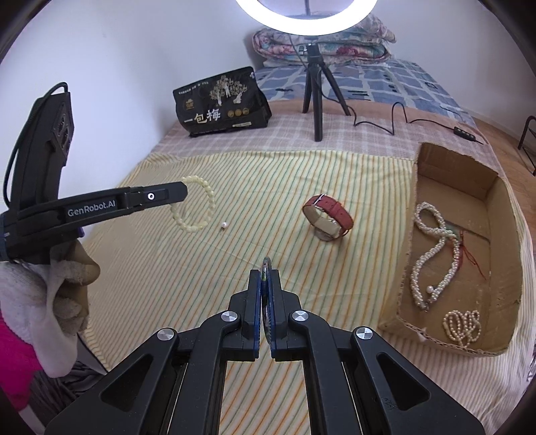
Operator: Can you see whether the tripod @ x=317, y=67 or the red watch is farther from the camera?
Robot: I think the tripod.
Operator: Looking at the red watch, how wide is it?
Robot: Approximately 5.6 centimetres.
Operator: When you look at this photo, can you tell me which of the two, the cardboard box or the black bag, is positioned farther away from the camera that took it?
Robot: The farther one is the black bag.
